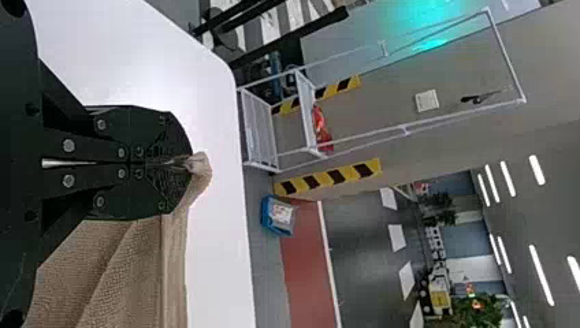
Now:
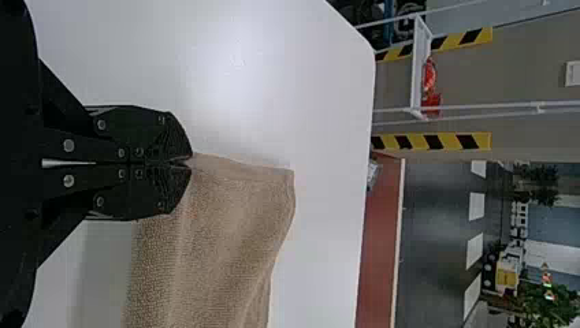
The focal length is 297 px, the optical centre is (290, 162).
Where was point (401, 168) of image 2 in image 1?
[319, 211]
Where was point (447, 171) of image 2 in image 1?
[363, 208]
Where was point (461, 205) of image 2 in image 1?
[382, 238]
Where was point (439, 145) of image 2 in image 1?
[342, 178]
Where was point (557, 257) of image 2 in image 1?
[473, 268]
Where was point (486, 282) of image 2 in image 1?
[425, 308]
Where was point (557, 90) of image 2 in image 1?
[414, 115]
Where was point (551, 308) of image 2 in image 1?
[482, 316]
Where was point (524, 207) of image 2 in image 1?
[435, 230]
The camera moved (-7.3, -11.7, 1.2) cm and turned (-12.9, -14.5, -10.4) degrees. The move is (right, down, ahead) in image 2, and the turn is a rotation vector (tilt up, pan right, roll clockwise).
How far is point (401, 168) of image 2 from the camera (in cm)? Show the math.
Same point in image 1: (319, 211)
Lens distortion: small
Without the rotation = (319, 211) rotated by (12.9, 14.5, 10.4) degrees = (394, 156)
Parallax in y = 156 − 168 = -12 px
Pixels from centre = 156 − 162 = -6 px
Depth = (focal length × move down − pixels from centre × move ahead) ÷ parallax = (297 × (-11.7) − (-6) × 1.2) ÷ (-12) = (-3474.9 − (-7.2)) ÷ (-12) = -3467.7 ÷ (-12) = 289.0 cm
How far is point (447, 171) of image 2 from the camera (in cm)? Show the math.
Same point in image 1: (363, 208)
Lens distortion: small
Without the rotation = (363, 208) rotated by (12.9, 14.5, 10.4) degrees = (443, 163)
Parallax in y = 163 − 171 = -8 px, too small to triangulate
Depth ≈ 427.3 cm
